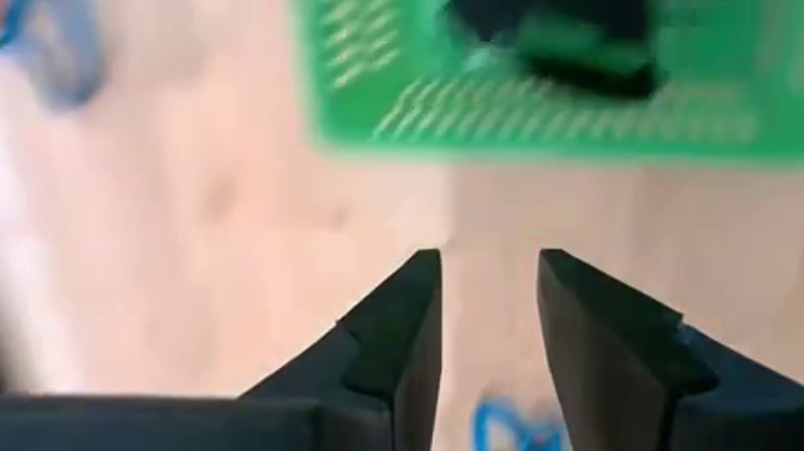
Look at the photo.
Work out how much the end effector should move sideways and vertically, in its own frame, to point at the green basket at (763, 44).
Right by 95 millimeters, then up by 34 millimeters.
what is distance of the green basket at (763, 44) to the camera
188 millimeters.
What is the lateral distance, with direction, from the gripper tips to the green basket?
Right by 95 millimeters.
